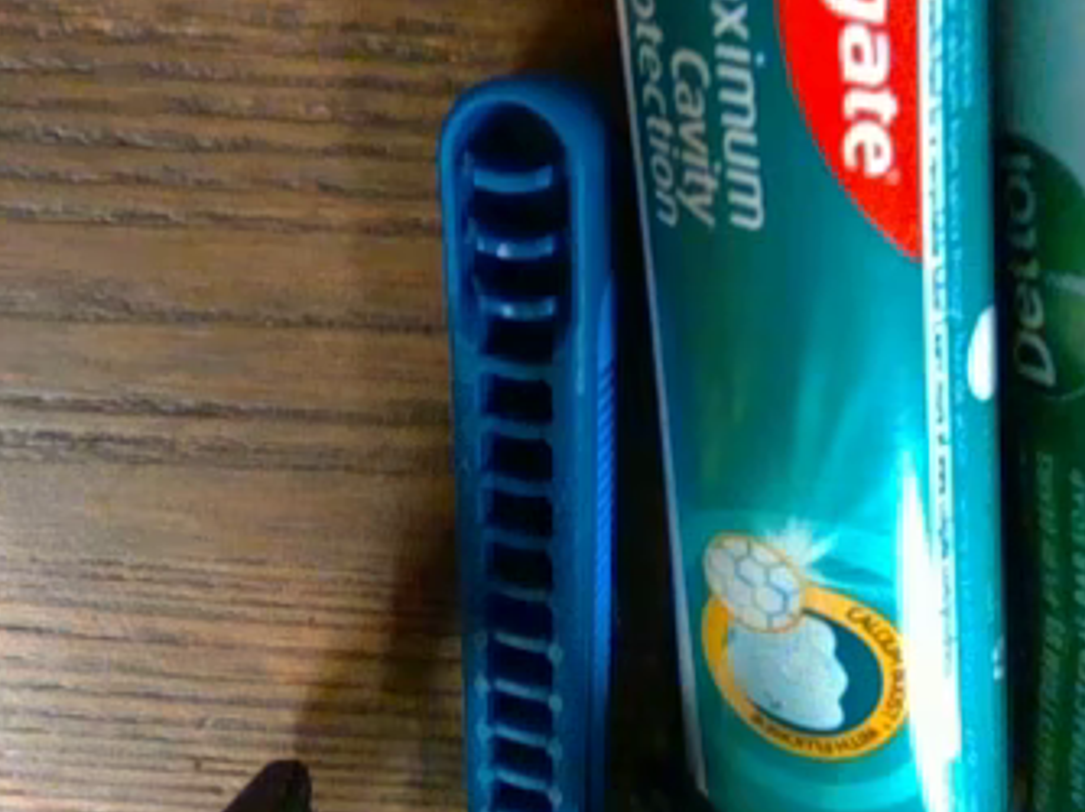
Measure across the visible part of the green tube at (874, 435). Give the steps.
Real size: about 2.0 cm
Opposite edges: (667, 442), (995, 431)
Size in pixels = sqrt((995 - 667)^2 + (442 - 431)^2) = 328 px
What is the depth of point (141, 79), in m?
0.077
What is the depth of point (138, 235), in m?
0.080
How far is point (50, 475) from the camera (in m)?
0.087
